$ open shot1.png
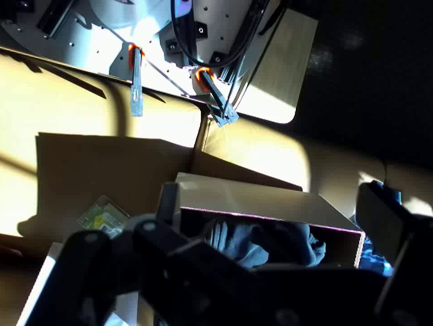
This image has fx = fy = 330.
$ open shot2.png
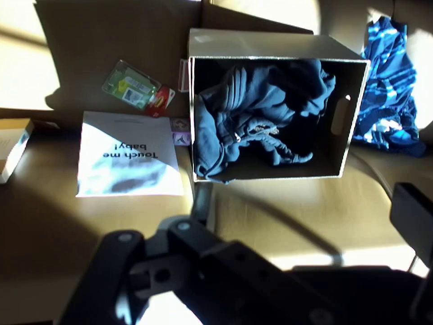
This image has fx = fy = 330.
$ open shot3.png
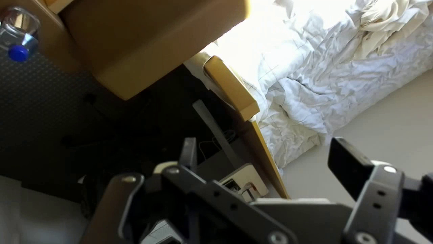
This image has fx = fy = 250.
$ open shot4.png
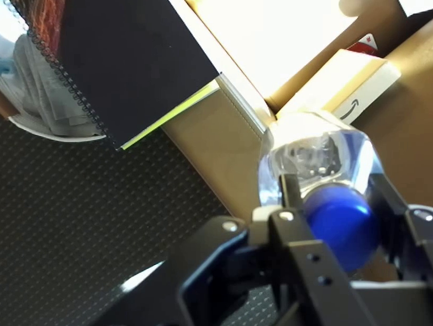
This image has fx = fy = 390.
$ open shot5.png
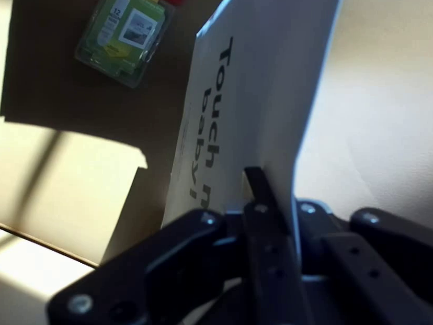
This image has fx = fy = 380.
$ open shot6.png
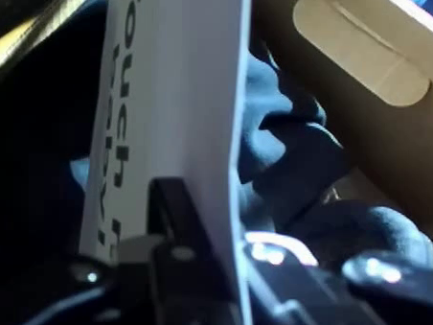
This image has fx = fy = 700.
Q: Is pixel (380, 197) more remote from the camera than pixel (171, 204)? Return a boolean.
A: True
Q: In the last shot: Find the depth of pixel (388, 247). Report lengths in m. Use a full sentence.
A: Pixel (388, 247) is at a depth of 0.481 m.
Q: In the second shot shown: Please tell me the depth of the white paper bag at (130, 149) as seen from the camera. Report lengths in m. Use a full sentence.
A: The z-distance from the camera to the white paper bag at (130, 149) is 0.874 m.
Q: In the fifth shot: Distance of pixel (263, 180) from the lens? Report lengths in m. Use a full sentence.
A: By my estimate, pixel (263, 180) is 0.154 m from the camera.
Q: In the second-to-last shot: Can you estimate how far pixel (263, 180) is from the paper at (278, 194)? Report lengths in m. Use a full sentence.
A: Pixel (263, 180) lies at a distance from the paper at (278, 194) of about 0.014 m.
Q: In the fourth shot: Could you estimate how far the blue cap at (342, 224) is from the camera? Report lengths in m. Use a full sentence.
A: Measured from the camera, the blue cap at (342, 224) is 0.146 m away.
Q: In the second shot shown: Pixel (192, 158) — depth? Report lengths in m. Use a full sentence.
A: From the lens, pixel (192, 158) is about 0.797 m away.
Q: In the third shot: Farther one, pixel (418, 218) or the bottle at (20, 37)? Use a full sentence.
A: Of pixel (418, 218) and the bottle at (20, 37), the one with the larger depth is the bottle at (20, 37).
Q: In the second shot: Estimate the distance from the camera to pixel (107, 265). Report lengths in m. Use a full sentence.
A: From where the picture was taken, pixel (107, 265) is about 0.098 m away.
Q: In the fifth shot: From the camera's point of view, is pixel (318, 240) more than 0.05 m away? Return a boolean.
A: True
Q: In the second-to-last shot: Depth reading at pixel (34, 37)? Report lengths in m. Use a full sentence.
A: The distance between the lens and pixel (34, 37) is 0.536 m.
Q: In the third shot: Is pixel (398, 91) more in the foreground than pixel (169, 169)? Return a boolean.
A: False
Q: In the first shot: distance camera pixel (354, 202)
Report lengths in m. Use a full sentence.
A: The distance between the lens and pixel (354, 202) is 0.973 m.
